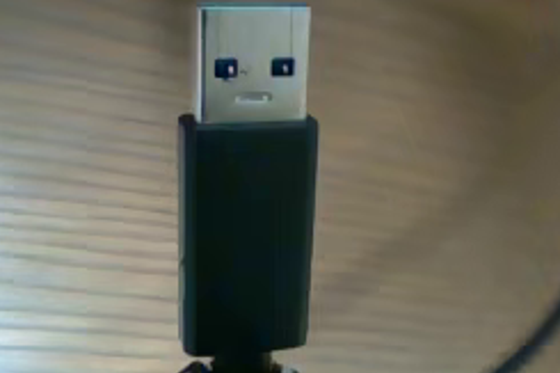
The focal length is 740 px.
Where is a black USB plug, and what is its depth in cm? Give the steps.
Pixel: (250, 133)
Opposite edges: (248, 5), (248, 355)
Span in pixels = 355 − 5 = 350 px
Actual span ≈ 4.3 cm
Distance = focal length × actual span / span in pixels = 740 × 4.3 / 350 = 9.1 cm
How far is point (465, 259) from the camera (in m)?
0.212
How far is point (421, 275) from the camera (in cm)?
20.7
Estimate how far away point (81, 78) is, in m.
0.152
